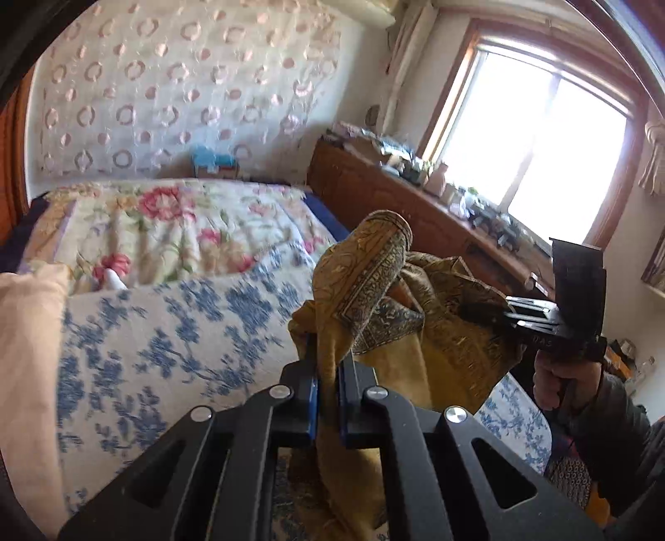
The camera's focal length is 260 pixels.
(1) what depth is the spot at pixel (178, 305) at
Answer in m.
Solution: 0.24 m, roughly.
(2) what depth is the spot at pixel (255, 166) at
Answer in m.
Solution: 1.82 m, roughly.
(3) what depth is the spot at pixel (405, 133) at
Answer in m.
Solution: 1.75 m, roughly.
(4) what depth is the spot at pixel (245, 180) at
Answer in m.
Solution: 1.74 m, roughly.
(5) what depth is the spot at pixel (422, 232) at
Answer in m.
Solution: 1.37 m, roughly.
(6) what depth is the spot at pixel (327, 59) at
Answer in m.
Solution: 1.47 m, roughly.
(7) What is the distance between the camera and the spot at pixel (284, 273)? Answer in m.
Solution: About 0.36 m.
